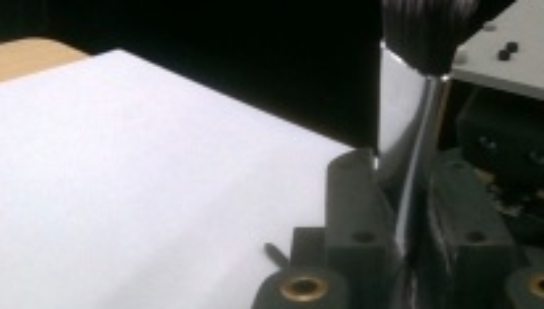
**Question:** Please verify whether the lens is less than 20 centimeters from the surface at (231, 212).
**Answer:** No.

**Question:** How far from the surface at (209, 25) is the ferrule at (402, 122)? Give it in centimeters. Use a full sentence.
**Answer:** The ferrule at (402, 122) and the surface at (209, 25) sit about 115.3 centimeters from each other.

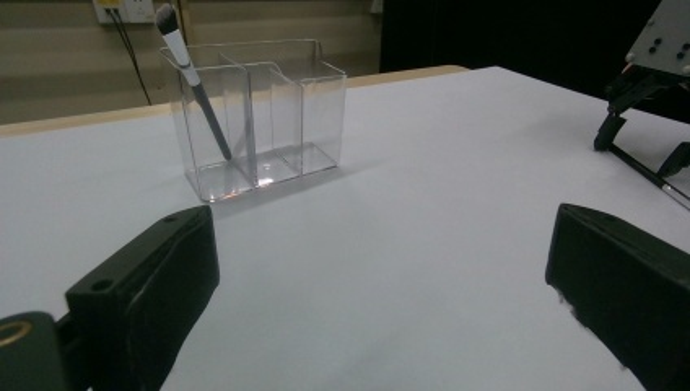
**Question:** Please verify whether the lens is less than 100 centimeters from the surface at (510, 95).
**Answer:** Yes.

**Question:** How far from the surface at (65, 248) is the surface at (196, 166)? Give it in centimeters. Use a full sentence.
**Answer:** The surface at (196, 166) and the surface at (65, 248) sit about 9.4 centimeters from each other.

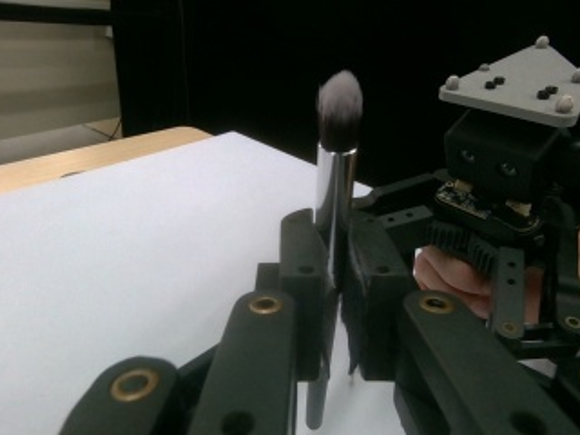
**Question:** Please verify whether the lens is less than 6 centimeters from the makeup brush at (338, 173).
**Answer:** No.

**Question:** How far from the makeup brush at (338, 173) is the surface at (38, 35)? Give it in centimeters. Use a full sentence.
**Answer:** The surface at (38, 35) and the makeup brush at (338, 173) sit about 169.1 centimeters from each other.

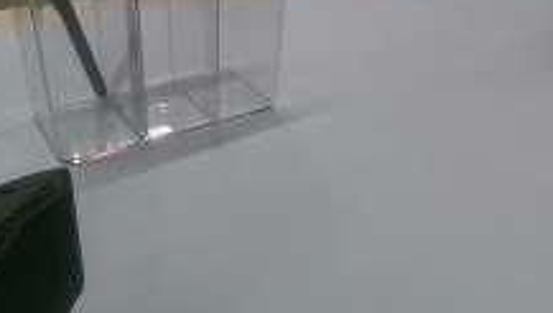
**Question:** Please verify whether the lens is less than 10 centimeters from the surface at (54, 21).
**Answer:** No.

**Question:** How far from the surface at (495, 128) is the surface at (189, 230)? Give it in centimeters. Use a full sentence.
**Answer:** The surface at (189, 230) and the surface at (495, 128) sit about 19.7 centimeters from each other.

